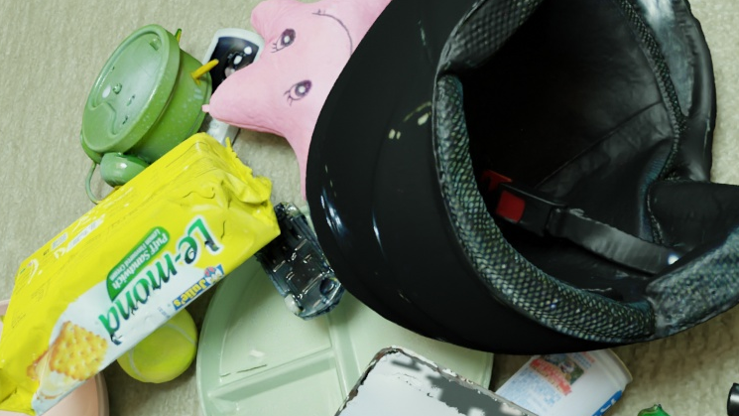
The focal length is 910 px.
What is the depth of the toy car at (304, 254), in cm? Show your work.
Edge pixels: (274, 206), (331, 309)
Real size ≈ 8.4 cm
Size in pixels = √((331 − 274)² + (309 − 206)²) = 118 px
Depth = focal length × real size ÷ size in pixels = 910 × 8.4 ÷ 118 = 64.8 cm
